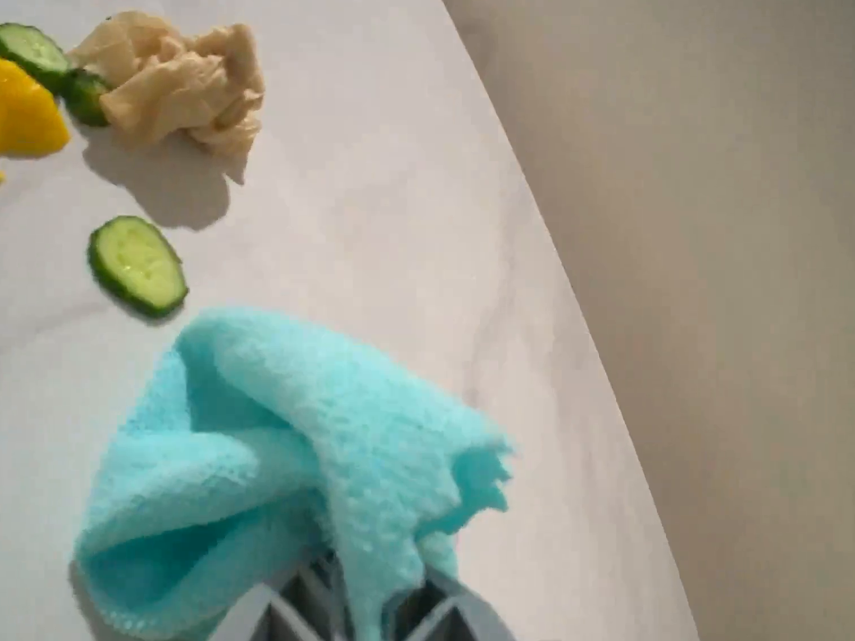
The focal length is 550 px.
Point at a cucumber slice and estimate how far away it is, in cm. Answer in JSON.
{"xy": [138, 268], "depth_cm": 15.3}
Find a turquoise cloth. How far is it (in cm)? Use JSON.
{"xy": [282, 454], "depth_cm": 10.6}
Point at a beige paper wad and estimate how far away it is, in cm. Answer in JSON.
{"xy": [189, 87], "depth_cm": 16.1}
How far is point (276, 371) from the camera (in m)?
0.109
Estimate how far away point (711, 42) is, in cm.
75.0
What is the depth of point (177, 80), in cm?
15.8
